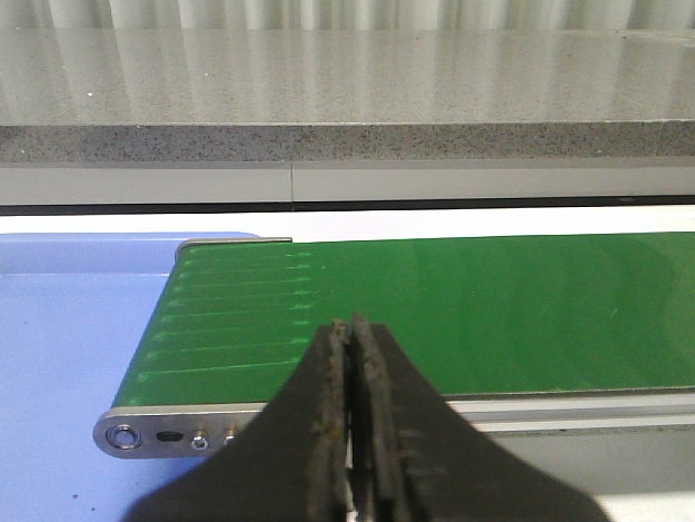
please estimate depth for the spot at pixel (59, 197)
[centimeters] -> 54.9 cm
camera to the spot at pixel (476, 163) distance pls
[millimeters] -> 554 mm
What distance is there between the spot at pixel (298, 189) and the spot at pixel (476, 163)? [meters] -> 0.184 m
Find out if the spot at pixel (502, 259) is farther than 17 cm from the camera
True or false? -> true
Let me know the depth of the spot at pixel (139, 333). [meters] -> 0.391 m
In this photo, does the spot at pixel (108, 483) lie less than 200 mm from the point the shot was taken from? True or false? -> false
